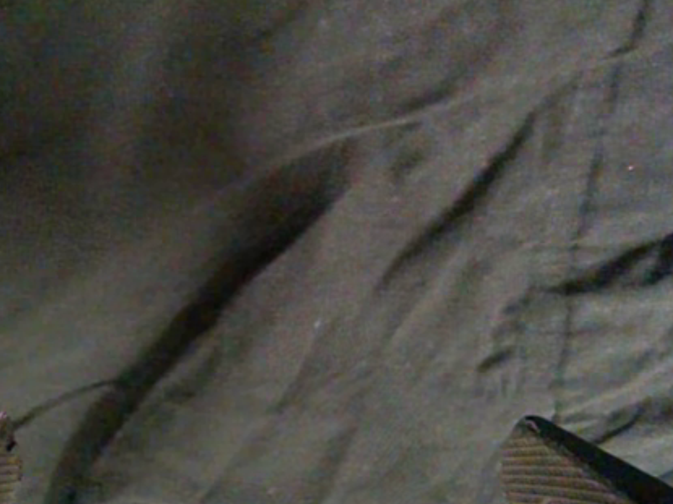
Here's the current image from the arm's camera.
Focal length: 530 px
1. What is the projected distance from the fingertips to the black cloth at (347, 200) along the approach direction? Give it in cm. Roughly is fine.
7
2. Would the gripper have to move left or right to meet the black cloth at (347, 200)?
right
